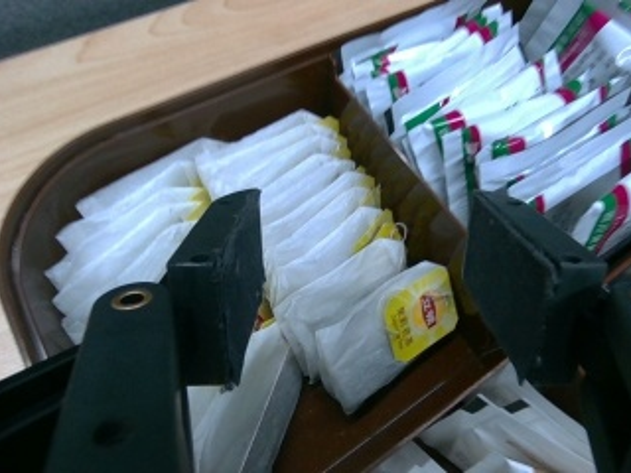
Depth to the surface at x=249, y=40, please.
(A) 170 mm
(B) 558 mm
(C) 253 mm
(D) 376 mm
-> (C) 253 mm
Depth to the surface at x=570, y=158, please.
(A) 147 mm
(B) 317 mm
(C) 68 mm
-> (A) 147 mm
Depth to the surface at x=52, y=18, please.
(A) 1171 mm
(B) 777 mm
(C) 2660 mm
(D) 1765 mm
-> (A) 1171 mm
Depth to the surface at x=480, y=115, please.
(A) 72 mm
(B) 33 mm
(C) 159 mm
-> (C) 159 mm
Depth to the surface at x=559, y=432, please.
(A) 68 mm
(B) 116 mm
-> (B) 116 mm
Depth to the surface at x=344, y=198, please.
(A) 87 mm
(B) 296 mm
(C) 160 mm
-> (C) 160 mm
